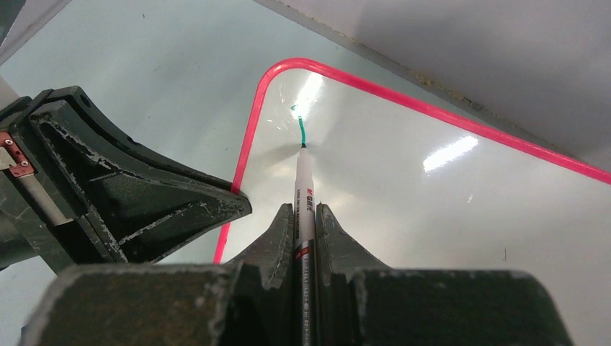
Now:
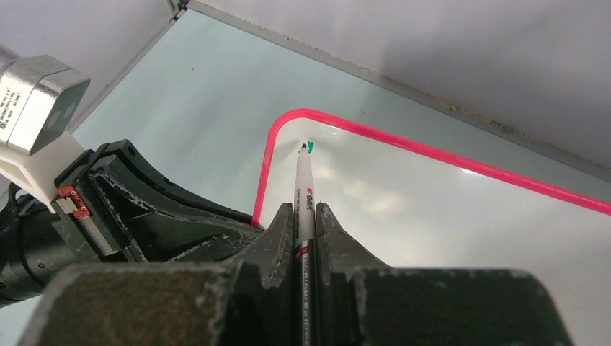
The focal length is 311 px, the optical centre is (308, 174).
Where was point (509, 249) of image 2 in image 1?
[510, 224]
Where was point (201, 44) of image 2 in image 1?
out of view
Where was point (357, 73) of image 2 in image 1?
[333, 37]
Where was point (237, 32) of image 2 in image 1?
out of view
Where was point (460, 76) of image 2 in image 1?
[439, 49]
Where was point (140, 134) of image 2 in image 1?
[79, 89]
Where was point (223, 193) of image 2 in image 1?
[183, 161]
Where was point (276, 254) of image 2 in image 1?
on the gripper
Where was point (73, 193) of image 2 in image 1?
moved
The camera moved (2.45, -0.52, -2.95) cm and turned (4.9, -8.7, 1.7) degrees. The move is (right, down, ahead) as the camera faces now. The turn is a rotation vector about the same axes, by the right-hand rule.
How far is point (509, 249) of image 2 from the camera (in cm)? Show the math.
In image 1: (510, 224)
Lens distortion: small
Without the rotation = (510, 224) rotated by (-4.9, 8.7, -1.7) degrees = (592, 252)
Parallax in x = 592 - 509 = 83 px
Pixels from centre = 592 - 308 = 284 px
Depth = (focal length * move right - pixels from centre * move ahead) / parallax = (311 * 2.45 - 284 * (-2.95)) / 83 = (761.95 - (-837.8)) / 83 = 1599.75 / 83 = 19.3 cm
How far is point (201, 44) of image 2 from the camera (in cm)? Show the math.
In image 1: out of view, so can't triangulate
Depth by eye: about 54.5 cm
